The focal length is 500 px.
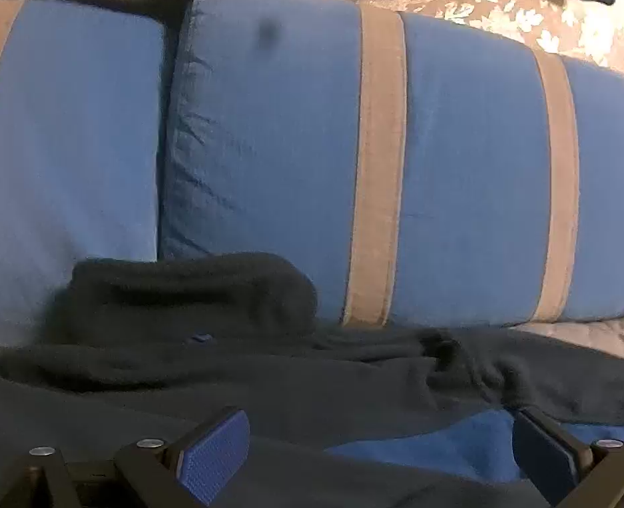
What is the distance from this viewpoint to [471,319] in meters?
0.48

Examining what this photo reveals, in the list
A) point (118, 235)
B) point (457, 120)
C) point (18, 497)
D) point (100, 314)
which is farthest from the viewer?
point (457, 120)

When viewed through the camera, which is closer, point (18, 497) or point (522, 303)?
point (18, 497)

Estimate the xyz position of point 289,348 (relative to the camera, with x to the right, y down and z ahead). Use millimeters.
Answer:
(-18, 71, 371)

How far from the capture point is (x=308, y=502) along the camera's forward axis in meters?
0.24

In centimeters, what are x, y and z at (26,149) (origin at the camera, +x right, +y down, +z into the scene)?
(-23.8, -9.1, 35.5)

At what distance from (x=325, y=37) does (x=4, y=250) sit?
13.20 inches

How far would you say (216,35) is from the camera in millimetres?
410

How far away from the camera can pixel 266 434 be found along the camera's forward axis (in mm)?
306

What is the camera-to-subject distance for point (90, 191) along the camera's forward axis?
14.95 inches

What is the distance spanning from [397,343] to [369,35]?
29.3 cm

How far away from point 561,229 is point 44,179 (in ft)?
1.67

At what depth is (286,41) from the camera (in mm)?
423

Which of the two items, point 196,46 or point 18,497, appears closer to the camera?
point 18,497

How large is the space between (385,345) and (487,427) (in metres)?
0.12

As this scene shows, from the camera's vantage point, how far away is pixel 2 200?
1.137 feet

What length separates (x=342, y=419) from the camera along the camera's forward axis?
1.088 feet

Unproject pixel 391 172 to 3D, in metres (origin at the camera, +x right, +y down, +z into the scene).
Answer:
(0.071, -0.075, 0.440)

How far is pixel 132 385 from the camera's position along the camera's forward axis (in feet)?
1.07

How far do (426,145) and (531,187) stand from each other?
0.13 meters

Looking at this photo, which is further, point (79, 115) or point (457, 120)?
point (457, 120)

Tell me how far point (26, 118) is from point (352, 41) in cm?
30.0

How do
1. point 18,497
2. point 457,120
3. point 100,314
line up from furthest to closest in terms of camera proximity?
1. point 457,120
2. point 100,314
3. point 18,497
